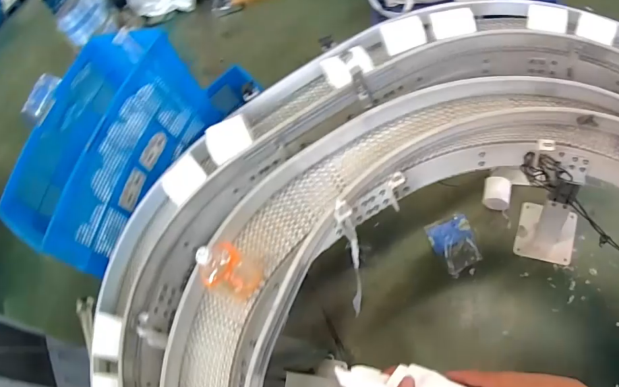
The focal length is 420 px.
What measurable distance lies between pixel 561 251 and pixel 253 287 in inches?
51.38

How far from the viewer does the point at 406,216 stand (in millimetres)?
1846

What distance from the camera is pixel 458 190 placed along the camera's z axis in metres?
1.80

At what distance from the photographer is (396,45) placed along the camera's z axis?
1130 mm

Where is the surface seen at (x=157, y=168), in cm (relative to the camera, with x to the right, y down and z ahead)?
(-58.6, -9.7, 150.2)

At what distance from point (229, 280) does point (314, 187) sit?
1.038 feet

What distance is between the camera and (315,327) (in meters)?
1.78

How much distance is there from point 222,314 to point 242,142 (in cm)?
45.0

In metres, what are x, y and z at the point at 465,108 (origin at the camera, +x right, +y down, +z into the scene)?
(0.406, -0.233, 1.034)

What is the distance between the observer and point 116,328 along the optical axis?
1.05 metres

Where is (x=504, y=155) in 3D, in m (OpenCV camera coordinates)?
(0.498, -0.103, 0.982)

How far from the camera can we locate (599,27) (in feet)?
3.04

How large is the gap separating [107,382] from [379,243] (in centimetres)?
127.0

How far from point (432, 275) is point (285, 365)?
0.69 m

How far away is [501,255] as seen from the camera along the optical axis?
158.3 cm

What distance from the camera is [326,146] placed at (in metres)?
1.06

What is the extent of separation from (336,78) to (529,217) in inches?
43.57

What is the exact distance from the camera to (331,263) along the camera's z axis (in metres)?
1.79
